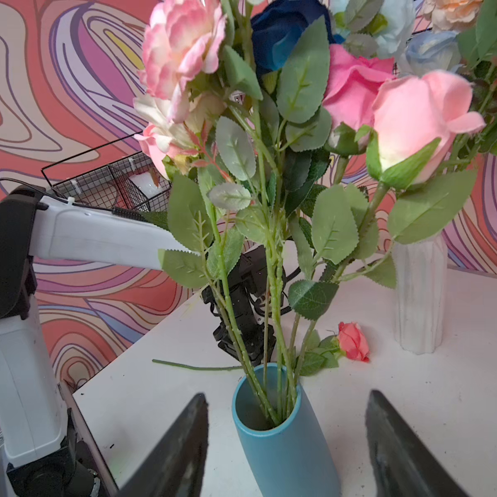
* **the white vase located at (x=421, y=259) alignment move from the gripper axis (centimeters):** right: 20.4, down: 11.5
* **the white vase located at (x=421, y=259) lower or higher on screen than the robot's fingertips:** higher
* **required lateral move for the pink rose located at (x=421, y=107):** right
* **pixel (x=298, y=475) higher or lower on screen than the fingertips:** lower
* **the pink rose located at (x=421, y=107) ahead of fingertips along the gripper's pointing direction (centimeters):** 9.3
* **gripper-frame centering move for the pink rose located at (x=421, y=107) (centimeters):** right: 6.8, up: 8.4
